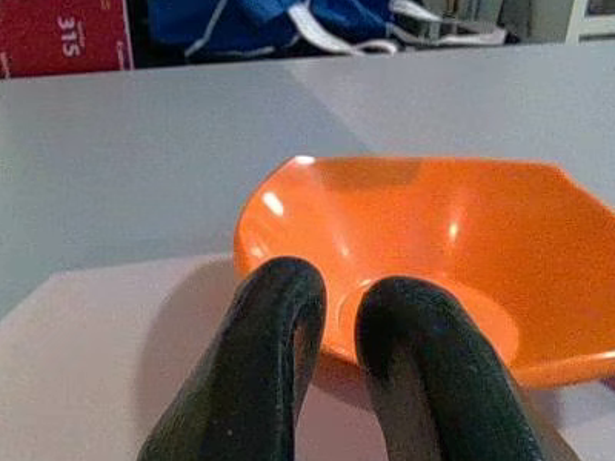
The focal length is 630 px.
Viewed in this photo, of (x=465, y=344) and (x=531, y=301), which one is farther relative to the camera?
(x=531, y=301)

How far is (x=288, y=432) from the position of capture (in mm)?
63

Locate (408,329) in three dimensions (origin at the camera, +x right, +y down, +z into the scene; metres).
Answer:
(0.013, 0.013, 0.080)

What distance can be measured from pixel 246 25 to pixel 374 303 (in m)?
0.811

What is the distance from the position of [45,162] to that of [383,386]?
46.1 cm

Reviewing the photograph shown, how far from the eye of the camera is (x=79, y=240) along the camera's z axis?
1.255 ft

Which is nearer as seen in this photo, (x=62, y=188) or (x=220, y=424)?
(x=220, y=424)

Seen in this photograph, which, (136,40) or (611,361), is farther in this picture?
(136,40)

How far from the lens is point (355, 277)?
32.6 centimetres

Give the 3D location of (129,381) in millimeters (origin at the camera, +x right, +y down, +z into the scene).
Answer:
(-78, 67, 271)

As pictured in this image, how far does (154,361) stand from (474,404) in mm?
239

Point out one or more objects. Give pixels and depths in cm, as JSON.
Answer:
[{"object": "bowl", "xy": [466, 255], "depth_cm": 33.1}]

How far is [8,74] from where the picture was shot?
711 mm

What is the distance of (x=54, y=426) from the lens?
247mm

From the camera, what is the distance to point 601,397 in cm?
26.4

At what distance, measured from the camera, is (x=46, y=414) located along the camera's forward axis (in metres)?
0.253

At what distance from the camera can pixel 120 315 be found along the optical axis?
0.313m
